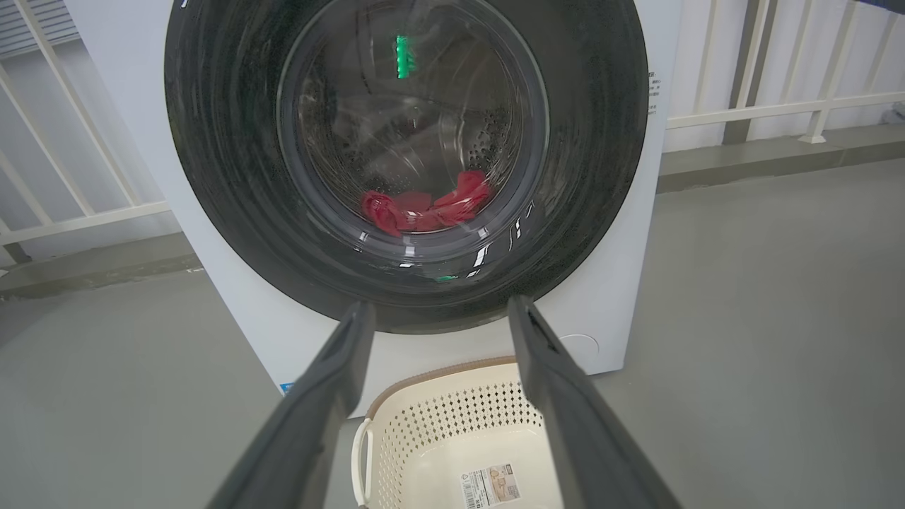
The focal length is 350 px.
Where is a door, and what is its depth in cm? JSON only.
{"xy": [213, 142], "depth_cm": 30.3}
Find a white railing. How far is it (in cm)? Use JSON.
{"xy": [763, 106], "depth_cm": 102.2}
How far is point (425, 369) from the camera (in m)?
0.532
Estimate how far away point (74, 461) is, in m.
0.583
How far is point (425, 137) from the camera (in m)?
0.432
